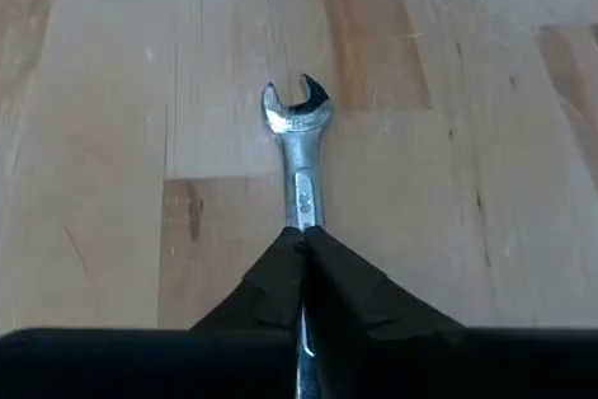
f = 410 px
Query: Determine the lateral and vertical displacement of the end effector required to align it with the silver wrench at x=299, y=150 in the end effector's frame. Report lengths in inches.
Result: Left: 0.0 in, then up: 0.8 in
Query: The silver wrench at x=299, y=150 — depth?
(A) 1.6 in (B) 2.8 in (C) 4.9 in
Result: C
